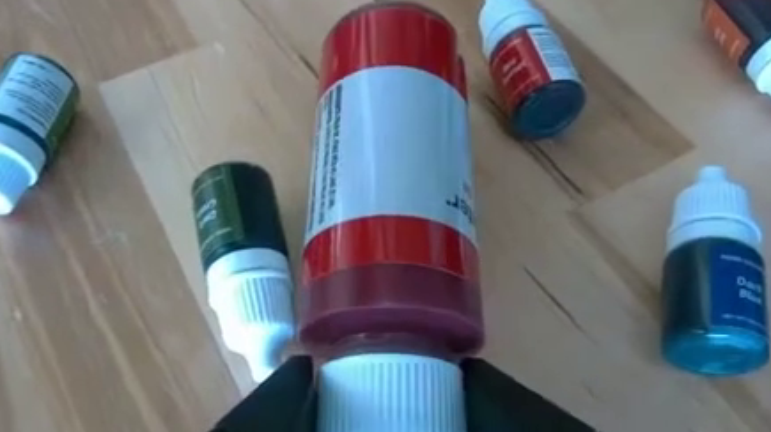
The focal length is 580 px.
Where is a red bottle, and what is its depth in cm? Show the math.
Location: (389, 284)
Opposite edges: (300, 309), (478, 297)
Size in the image = sqrt((478 - 300)**2 + (309 - 297)**2) = 178 px
Real size ~ 3.1 cm
Distance from the camera = focal length * real size / size in the image = 580 * 3.1 / 178 = 10.1 cm
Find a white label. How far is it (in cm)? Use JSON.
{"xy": [392, 169], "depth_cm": 10.2}
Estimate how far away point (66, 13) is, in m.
0.18
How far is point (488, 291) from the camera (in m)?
0.13
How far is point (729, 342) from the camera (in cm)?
11.0
